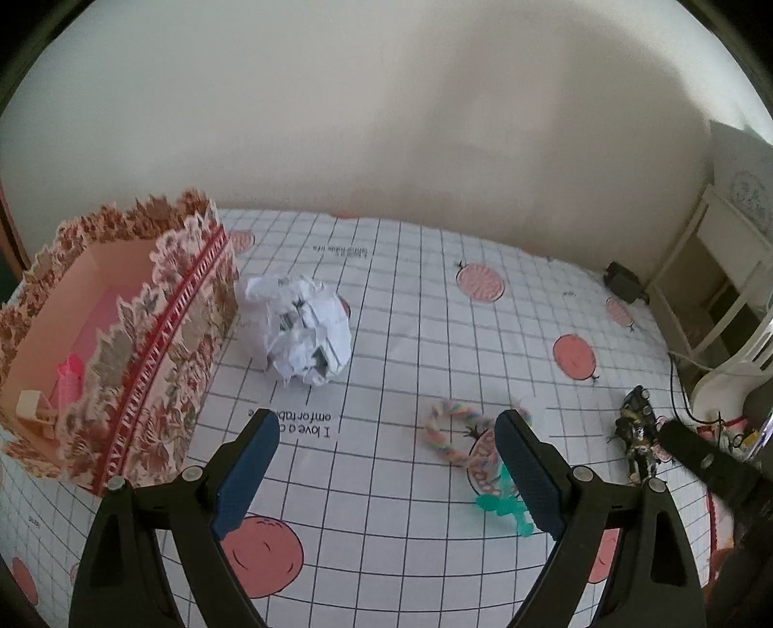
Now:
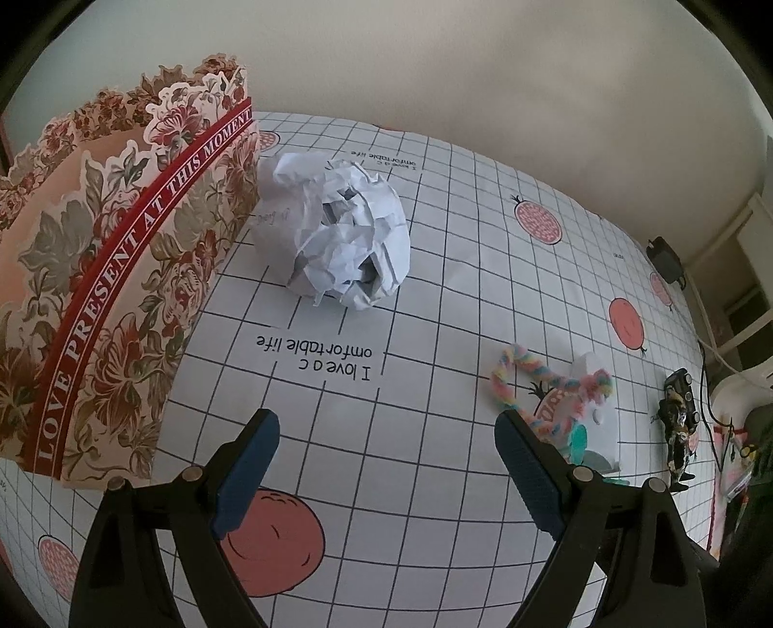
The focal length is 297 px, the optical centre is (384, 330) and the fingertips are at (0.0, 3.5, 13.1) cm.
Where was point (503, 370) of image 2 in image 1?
[433, 421]
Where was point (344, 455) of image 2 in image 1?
[314, 491]
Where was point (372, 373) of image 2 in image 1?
[331, 431]
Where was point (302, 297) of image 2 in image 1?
[277, 380]
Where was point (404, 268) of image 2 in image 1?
[346, 354]
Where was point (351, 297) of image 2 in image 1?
[310, 378]
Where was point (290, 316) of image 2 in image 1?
[270, 393]
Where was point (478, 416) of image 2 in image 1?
[417, 458]
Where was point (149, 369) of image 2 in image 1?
[173, 435]
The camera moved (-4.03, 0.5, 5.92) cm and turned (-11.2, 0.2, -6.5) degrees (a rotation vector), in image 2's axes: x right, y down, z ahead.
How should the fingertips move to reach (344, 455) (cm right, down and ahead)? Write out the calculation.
In image 1: (314, 491)
Lens distortion: too large to triangulate
Estimated depth: about 14.2 cm
Right of the camera: about -2.1 cm
Down from the camera: about 6.4 cm
Offset = (right, down, depth) - fingertips = (-2.1, 6.4, 14.2) - (0.0, 3.5, 13.1) = (-2.1, 2.9, 1.1) cm
Between the fingers? no
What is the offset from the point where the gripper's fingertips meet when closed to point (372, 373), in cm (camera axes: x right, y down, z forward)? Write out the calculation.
In image 1: (331, 431)
Lens distortion: too large to triangulate
Estimated depth: about 16.6 cm
Right of the camera = (x - centre x) * depth / focal length = (372 - 384) * 16.6 / 297 = -0.7 cm
Down from the camera = (y - centre y) * depth / focal length = (373 - 330) * 16.6 / 297 = 2.4 cm
Offset = (right, down, depth) - fingertips = (-0.7, 2.4, 16.6) - (0.0, 3.5, 13.1) = (-0.7, -1.1, 3.5) cm
Between the fingers? no
